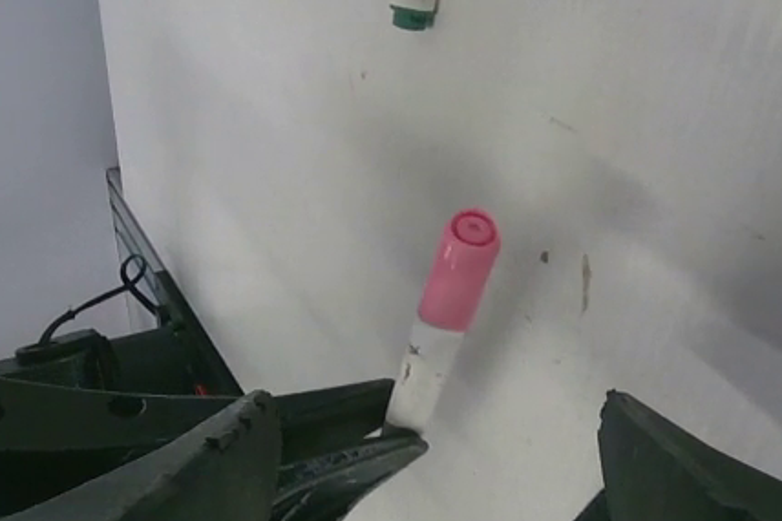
Prompt: What's the actual width across the pink cap?
Response: 1.2 centimeters

Prompt: Please tell me the depth of the pink cap as seen from the camera.
Response: 14.4 centimeters

